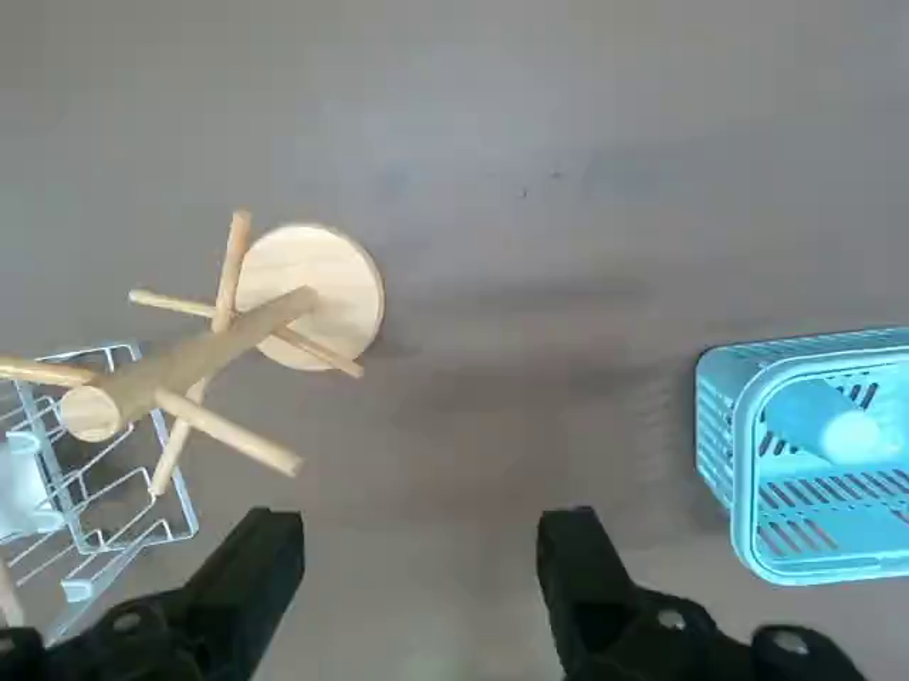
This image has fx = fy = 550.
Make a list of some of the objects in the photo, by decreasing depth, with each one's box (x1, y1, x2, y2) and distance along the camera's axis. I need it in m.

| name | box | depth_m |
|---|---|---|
| white wire dish rack | [0, 343, 199, 643] | 0.600 |
| light blue plastic basket | [696, 328, 909, 586] | 0.537 |
| light blue cup | [766, 379, 883, 464] | 0.528 |
| wooden mug tree | [0, 211, 385, 495] | 0.522 |

